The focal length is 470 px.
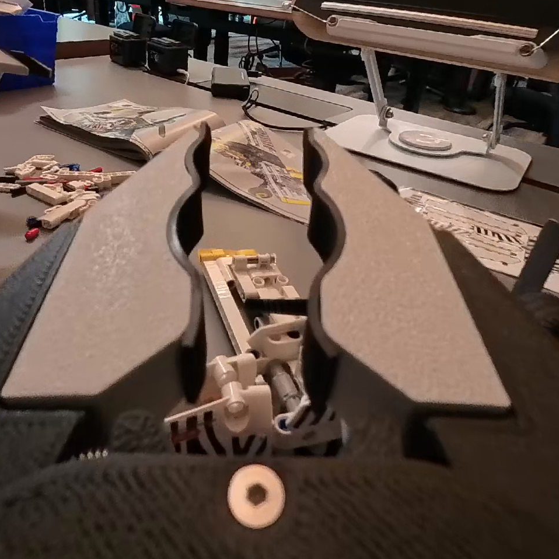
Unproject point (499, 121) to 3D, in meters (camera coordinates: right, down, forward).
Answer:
(0.239, -0.180, 0.498)

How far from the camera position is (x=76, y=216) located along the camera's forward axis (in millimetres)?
349

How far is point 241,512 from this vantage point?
0.189 ft

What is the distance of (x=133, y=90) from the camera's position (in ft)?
2.17

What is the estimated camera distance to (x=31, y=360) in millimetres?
71

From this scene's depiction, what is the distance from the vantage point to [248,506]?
0.06 meters

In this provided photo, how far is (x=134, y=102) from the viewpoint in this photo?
2.003ft

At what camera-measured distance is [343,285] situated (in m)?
0.08

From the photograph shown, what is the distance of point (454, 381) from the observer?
0.07m

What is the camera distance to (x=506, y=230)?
0.41m

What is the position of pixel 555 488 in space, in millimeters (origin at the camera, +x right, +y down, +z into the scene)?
(31, 22, 63)
